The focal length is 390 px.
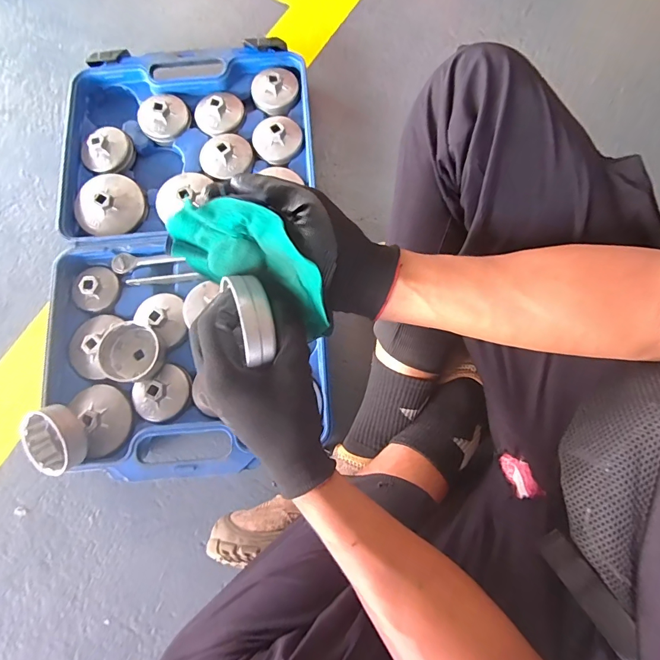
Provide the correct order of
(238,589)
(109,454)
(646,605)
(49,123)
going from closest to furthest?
(646,605), (238,589), (109,454), (49,123)

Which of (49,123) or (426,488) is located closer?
(426,488)

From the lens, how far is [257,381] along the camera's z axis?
0.297 m

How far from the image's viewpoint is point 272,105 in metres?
0.633

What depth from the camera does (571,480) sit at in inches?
12.87

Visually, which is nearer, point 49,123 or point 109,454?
point 109,454

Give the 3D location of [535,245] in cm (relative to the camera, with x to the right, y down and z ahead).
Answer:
(18.3, -7.5, 35.1)

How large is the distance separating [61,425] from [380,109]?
25.83 inches

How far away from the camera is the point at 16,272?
610 mm

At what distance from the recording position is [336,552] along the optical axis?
303 mm

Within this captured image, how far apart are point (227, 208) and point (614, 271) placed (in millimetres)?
298

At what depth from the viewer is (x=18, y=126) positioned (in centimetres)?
67.4

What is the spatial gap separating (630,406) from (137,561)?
1.893ft

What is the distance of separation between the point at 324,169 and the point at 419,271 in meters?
0.381

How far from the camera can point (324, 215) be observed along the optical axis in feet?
1.014

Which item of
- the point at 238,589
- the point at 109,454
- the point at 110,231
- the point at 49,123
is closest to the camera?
the point at 238,589

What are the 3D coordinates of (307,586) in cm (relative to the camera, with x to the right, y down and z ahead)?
(-1.8, 21.2, 32.6)

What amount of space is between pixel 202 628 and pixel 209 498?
0.220 metres

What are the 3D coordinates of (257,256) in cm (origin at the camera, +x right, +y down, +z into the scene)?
(-5.7, -5.8, 31.0)

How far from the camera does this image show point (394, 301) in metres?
0.332

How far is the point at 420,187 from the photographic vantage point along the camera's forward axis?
0.376m

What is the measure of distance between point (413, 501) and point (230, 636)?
0.194 meters
